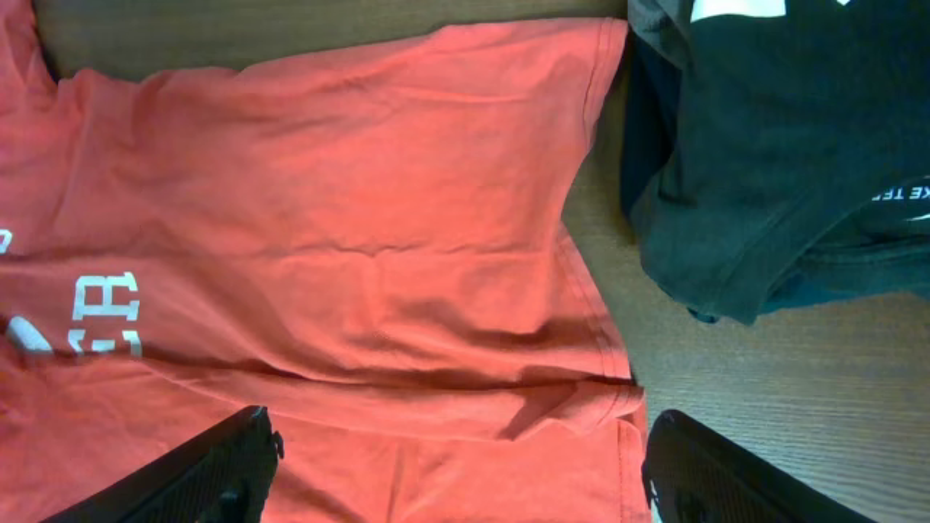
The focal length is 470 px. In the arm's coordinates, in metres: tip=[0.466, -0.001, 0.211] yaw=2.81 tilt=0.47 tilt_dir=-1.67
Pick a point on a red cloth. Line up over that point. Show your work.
Red cloth: at (285, 241)
Going straight down, the gripper lands at: (502, 324)
Gap right in the image ~ -0.152 m
Gap up in the image ~ 0.054 m
Image right, in the arm's axes = (cos(yaw), sin(yaw)) = (cos(2.81), sin(2.81)) = (-0.946, 0.326)
Image up, in the arm's axes = (-sin(yaw), cos(yaw)) = (-0.326, -0.946)
Move = gap right * image right + gap up * image up = -0.152 * (-0.946, 0.326) + 0.054 * (-0.326, -0.946) = (0.126, -0.101) m
Goal = tip + move = (0.466, -0.001) + (0.126, -0.101) = (0.592, -0.102) m
Distance to move = sqrt(0.126**2 + (-0.101)**2) = 0.161 m
Lined up already (within 0.02 m)? 0.161 >= 0.02, so no
